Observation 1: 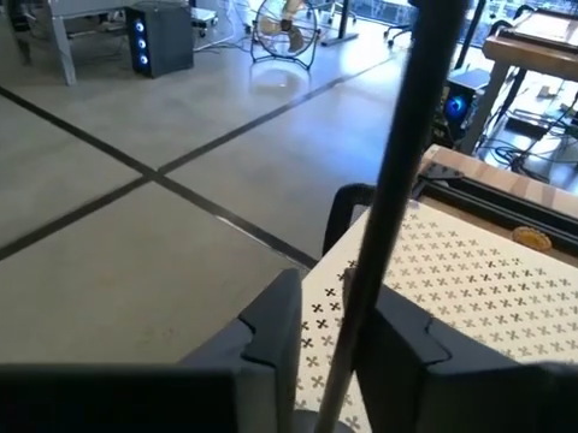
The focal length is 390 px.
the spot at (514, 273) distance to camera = 0.9 feet.
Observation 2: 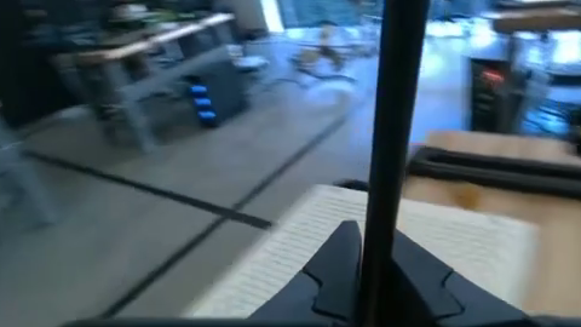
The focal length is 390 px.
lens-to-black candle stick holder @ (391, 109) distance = 0.2 feet.
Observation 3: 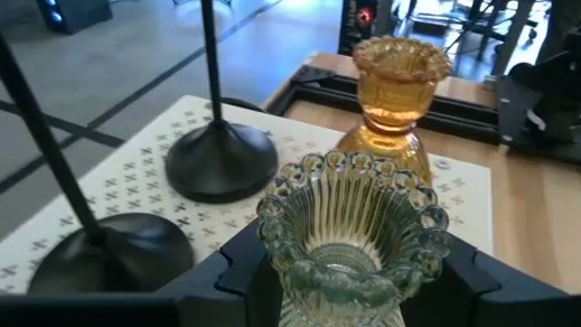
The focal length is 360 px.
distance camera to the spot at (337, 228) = 0.3 feet.
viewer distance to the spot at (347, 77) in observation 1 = 12.4 feet.
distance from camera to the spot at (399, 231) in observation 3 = 0.3 feet.
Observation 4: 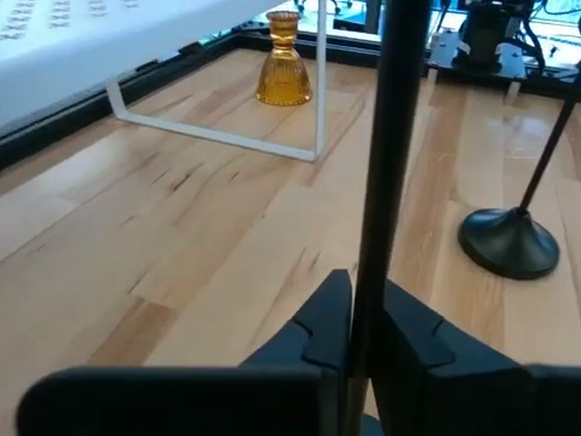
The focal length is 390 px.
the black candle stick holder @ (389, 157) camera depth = 0.2 feet.
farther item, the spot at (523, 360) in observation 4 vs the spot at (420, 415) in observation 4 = The spot at (523, 360) in observation 4.
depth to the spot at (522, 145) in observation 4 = 1.3 feet.
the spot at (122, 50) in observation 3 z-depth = 9.4 feet.
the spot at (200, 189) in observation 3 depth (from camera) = 0.7 feet.
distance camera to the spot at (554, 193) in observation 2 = 1.9 feet.
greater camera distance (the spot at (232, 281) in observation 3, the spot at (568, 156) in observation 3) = The spot at (568, 156) in observation 3.
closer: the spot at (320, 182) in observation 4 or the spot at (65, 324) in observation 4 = The spot at (65, 324) in observation 4.
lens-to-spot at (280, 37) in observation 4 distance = 1.5 feet.
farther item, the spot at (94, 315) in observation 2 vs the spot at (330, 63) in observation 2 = The spot at (330, 63) in observation 2.
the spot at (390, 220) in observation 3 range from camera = 0.3 feet.
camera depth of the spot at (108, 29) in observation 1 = 11.3 feet.
